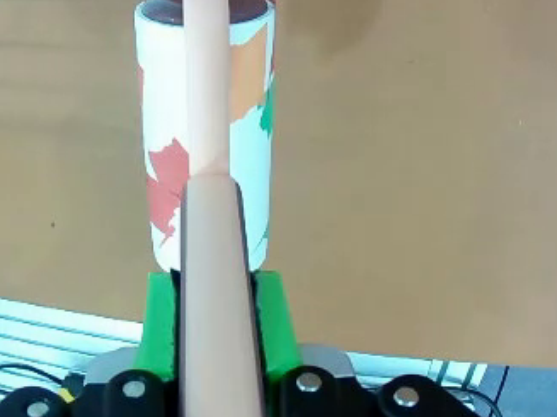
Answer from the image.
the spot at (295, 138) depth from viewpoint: 14.8 inches
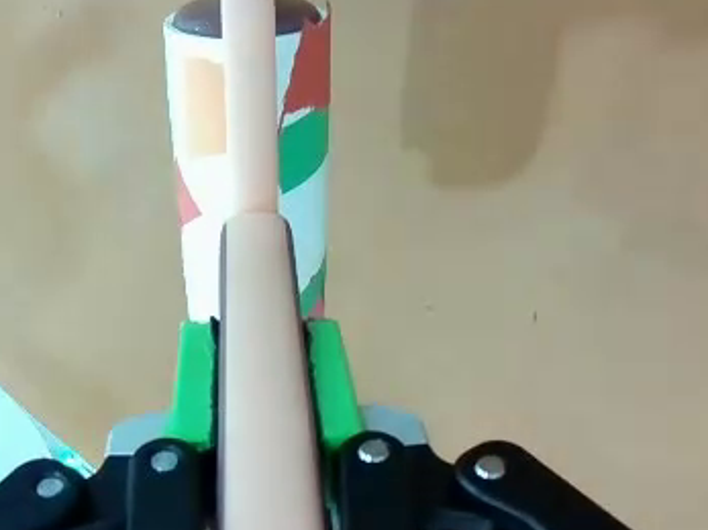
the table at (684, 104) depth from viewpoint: 9.1 inches
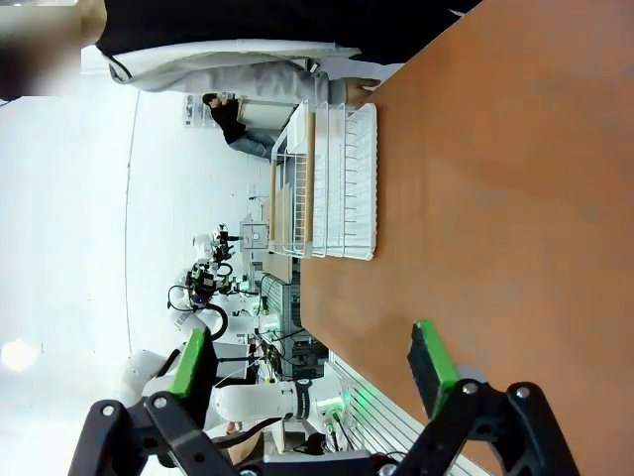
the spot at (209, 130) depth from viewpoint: 195.8 inches
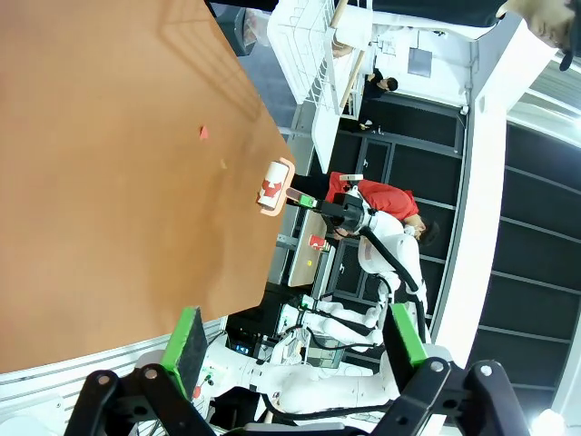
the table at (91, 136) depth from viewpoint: 13.0 inches
